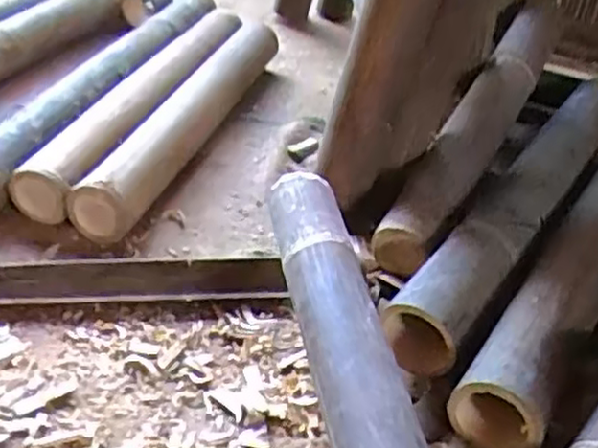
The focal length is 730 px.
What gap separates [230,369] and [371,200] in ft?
0.920

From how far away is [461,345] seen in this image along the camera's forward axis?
0.636 metres

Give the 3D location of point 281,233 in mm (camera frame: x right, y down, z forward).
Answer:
(-16, 8, 655)

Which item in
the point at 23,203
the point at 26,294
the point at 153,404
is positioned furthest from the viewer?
the point at 23,203

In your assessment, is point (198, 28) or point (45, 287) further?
point (198, 28)

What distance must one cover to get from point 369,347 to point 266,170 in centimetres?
43.6

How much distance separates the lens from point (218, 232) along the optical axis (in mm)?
823

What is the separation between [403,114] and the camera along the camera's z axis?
803mm

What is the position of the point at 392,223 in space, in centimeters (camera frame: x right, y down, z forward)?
(9.7, 0.0, 75.3)

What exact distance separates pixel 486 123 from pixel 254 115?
345 mm

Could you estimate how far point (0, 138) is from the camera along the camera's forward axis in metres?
0.817

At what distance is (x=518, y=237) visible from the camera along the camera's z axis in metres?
0.731

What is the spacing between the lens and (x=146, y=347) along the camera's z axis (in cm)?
68.8

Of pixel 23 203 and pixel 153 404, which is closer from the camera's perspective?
pixel 153 404

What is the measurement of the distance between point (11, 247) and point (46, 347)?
0.174 metres

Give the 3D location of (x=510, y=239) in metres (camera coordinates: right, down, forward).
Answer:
(0.213, 0.016, 0.723)

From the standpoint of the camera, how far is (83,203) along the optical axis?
2.554 ft

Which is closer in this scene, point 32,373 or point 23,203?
point 32,373

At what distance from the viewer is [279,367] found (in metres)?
0.681

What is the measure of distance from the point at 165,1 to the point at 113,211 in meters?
0.496

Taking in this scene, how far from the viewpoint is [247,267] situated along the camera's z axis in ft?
2.442

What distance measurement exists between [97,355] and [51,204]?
209 millimetres

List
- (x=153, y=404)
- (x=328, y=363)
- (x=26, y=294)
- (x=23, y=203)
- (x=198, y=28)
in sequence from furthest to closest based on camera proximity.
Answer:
(x=198, y=28), (x=23, y=203), (x=26, y=294), (x=153, y=404), (x=328, y=363)
